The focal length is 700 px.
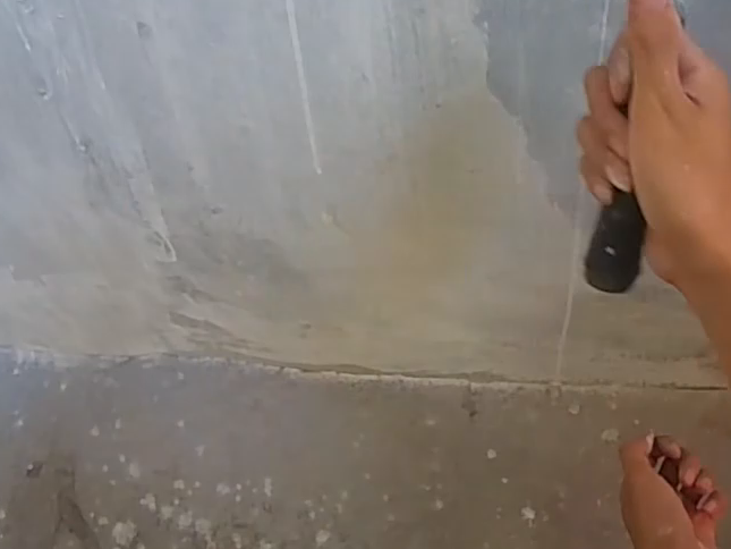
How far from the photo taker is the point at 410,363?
27.48 inches

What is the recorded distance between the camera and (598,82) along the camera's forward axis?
0.963ft

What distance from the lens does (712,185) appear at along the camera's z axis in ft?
0.83

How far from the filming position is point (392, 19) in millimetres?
391

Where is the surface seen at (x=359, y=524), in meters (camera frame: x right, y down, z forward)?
(-0.015, 0.238, 0.647)

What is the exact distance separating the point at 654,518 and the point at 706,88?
27.2 centimetres

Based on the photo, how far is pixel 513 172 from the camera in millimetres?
467

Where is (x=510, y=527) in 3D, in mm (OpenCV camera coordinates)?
(126, 237, 614)

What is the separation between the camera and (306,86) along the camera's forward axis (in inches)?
17.36

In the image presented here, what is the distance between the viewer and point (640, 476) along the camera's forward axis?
1.392 ft

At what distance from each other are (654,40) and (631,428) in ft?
1.59

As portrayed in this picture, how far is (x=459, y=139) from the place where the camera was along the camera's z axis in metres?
0.45

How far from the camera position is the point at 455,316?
0.62 metres

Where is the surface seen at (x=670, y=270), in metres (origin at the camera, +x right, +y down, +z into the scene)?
(0.134, -0.002, 0.288)
